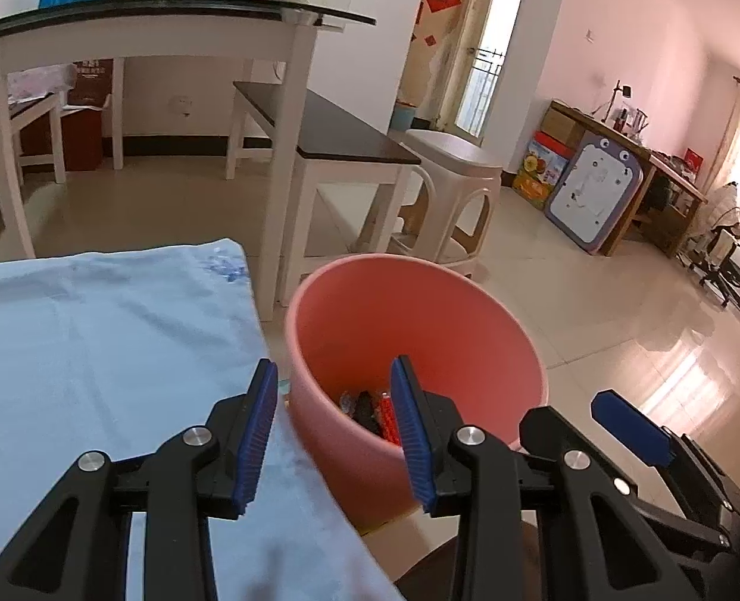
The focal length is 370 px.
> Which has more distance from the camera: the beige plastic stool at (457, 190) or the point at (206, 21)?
beige plastic stool at (457, 190)
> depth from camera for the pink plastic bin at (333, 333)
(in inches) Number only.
14.5
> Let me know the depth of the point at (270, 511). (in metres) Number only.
0.183
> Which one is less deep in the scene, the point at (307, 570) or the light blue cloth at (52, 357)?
point at (307, 570)
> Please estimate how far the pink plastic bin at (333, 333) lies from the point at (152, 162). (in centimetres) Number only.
162.6
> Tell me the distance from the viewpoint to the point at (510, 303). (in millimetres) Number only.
1341
